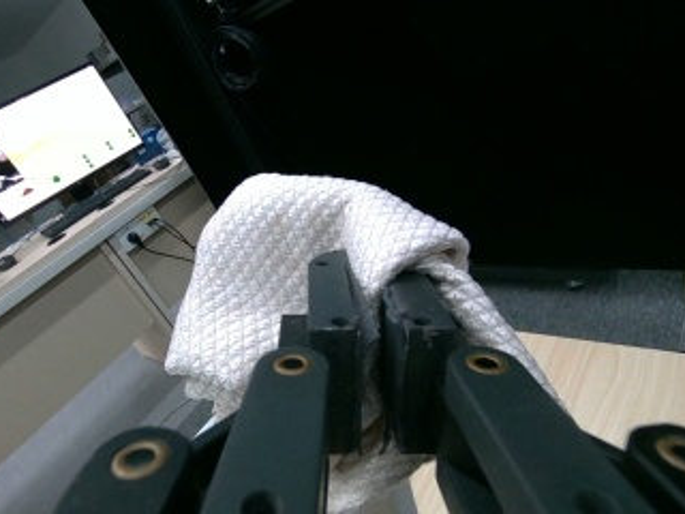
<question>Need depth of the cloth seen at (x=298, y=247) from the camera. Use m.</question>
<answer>0.122 metres</answer>
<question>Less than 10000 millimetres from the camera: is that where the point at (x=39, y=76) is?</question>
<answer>yes</answer>
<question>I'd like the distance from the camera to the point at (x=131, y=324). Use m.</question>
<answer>1.620 metres</answer>
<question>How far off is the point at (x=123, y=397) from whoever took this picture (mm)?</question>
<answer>2016 millimetres</answer>
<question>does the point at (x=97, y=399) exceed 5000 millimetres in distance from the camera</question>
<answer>no</answer>
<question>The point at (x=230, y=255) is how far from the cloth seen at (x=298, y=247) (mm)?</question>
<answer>20 millimetres</answer>
